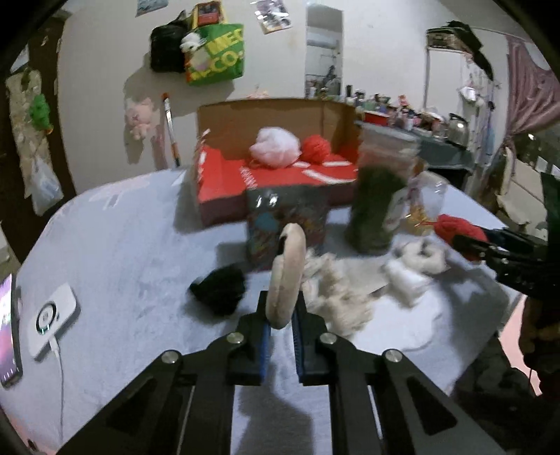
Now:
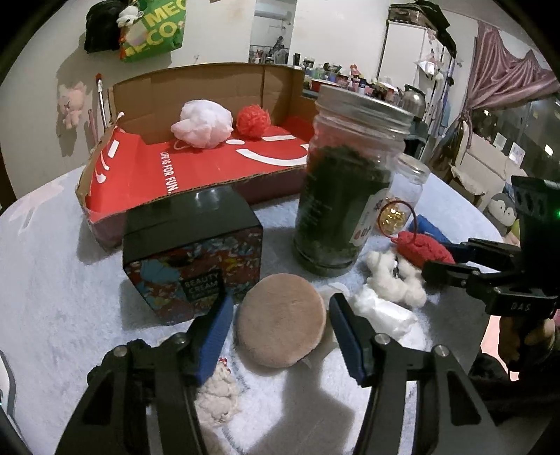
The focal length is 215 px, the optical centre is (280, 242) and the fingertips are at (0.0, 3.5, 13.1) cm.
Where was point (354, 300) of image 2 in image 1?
[384, 265]
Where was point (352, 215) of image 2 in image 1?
[383, 208]
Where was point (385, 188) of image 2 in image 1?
[404, 189]
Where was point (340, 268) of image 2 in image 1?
[379, 248]
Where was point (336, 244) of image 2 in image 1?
[374, 229]
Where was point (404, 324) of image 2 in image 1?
[419, 284]
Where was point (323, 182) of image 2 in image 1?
[366, 187]
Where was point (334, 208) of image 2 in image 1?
[371, 204]
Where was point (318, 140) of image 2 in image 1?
[361, 161]
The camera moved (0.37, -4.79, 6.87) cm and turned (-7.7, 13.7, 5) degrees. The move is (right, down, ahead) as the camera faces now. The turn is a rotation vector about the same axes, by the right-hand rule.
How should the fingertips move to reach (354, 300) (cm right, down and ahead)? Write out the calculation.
Match in image 1: (384, 265)
Lens distortion: small
With the camera's turn undone = (384, 265) rotated by (7.7, -13.7, -5) degrees = (326, 229)
Disparity in y = 229 - 300 = -71 px
Pixels from centre = 229 - 242 = -13 px
Depth = (focal length * move down - pixels from centre * move ahead) / disparity = (215 * (-4.79) - (-13) * 6.87) / (-71) = (-1029.85 - (-89.31)) / (-71) = -940.54 / (-71) = 13.2 cm
Right of the camera ≈ 4.9 cm
Down from the camera ≈ 3.8 cm
Offset = (right, down, depth) - fingertips = (4.9, 3.8, 13.2) - (0.0, 3.5, 13.1) = (4.9, 0.3, 0.1) cm
Between the fingers? maybe
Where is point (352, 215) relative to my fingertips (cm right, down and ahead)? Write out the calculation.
Match in image 1: (383, 208)
Lens distortion: too large to triangulate
Depth by eye ≈ 12.1 cm
Right of the camera ≈ 4.3 cm
Down from the camera ≈ -1.6 cm
Offset = (right, down, depth) - fingertips = (4.3, -1.6, 12.1) - (0.0, 3.5, 13.1) = (4.3, -5.1, -1.0) cm
Between the fingers? no
